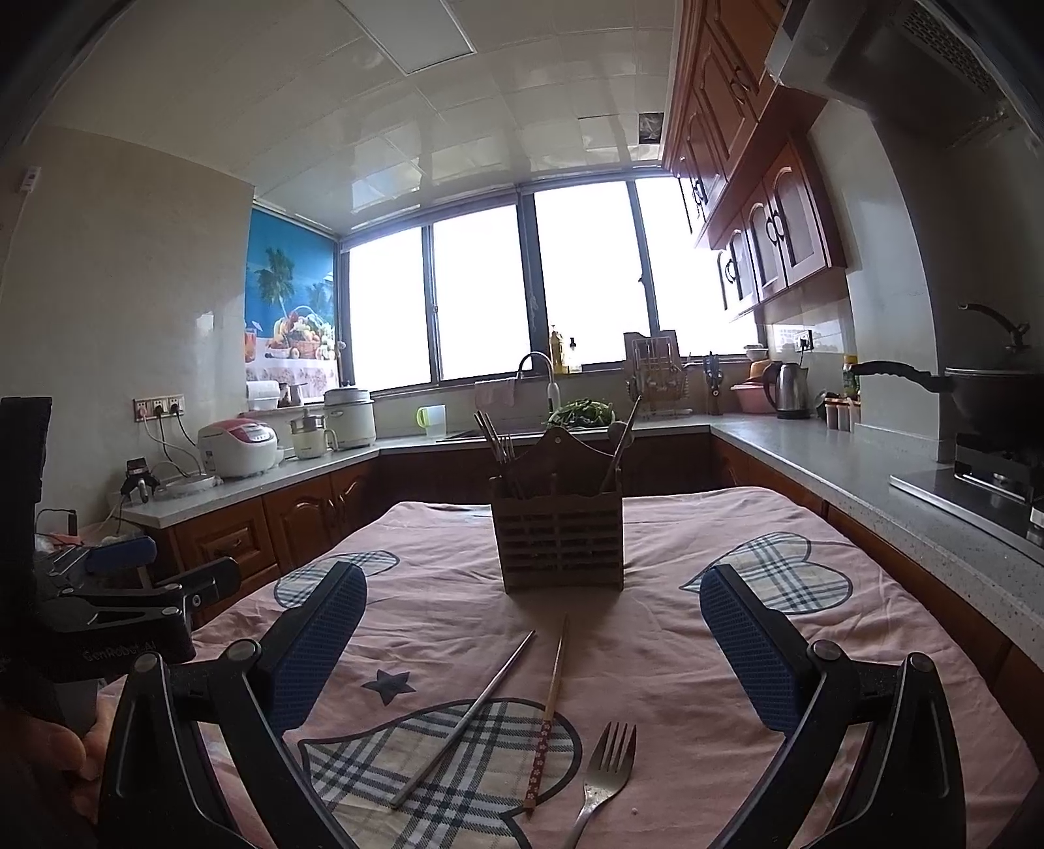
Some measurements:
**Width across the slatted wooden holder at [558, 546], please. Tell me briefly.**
Around 144mm, I'd say.

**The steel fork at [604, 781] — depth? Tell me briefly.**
Around 178mm.

